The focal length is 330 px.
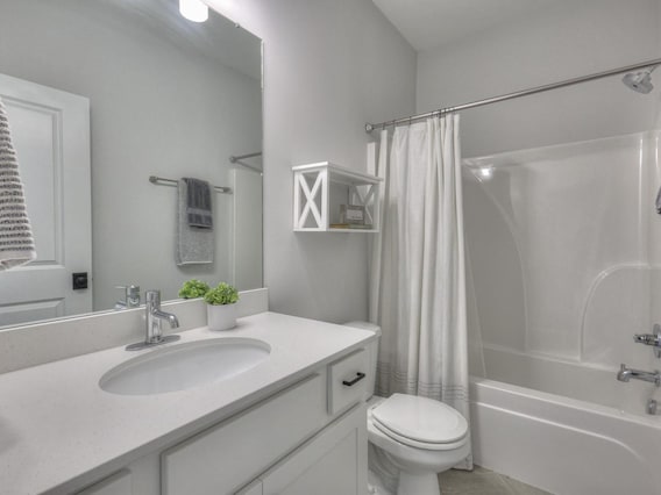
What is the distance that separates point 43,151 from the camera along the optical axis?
87 cm

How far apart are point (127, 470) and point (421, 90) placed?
2.93 meters

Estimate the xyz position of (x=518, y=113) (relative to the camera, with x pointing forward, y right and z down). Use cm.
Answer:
(228, 132, -94)

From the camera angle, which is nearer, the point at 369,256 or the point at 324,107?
the point at 324,107

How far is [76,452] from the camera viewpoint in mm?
489

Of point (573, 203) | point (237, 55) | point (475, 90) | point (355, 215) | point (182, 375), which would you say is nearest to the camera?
point (182, 375)

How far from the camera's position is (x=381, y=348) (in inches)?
78.5

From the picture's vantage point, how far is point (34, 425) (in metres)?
0.56

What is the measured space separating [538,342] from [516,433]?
77cm

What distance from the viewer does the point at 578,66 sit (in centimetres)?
209

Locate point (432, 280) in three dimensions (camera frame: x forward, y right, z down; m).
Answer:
(1.79, 0.56, 0.18)

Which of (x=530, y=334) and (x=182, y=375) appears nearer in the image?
(x=182, y=375)

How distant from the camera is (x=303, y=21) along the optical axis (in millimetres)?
1628

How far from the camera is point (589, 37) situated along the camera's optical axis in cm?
205

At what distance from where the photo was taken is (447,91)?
8.45 ft

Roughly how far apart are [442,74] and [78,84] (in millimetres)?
2466

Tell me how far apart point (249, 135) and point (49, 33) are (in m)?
0.63

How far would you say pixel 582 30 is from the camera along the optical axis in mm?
2062

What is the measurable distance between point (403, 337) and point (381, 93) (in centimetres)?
160

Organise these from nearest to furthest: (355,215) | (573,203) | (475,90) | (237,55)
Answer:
1. (237,55)
2. (355,215)
3. (573,203)
4. (475,90)

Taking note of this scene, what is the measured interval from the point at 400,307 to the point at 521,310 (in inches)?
37.4

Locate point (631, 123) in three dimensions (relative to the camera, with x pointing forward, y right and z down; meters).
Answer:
(1.92, 1.81, -0.75)
